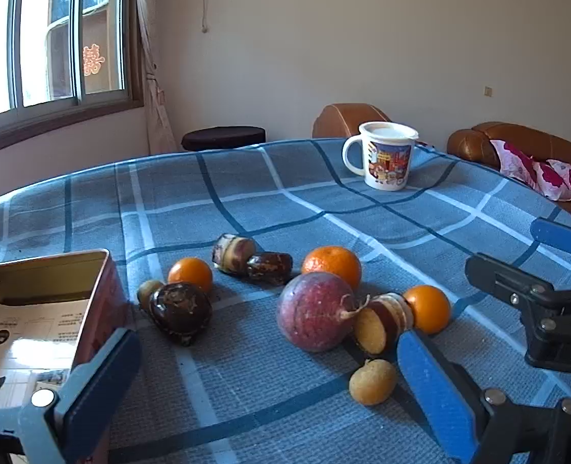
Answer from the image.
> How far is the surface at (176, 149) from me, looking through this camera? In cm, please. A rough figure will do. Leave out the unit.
240
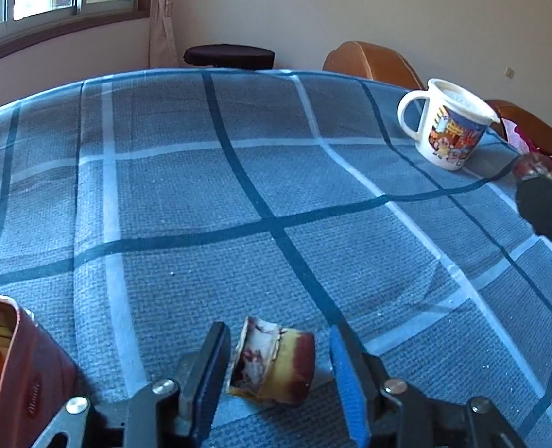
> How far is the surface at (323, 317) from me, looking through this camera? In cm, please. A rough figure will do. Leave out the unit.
15
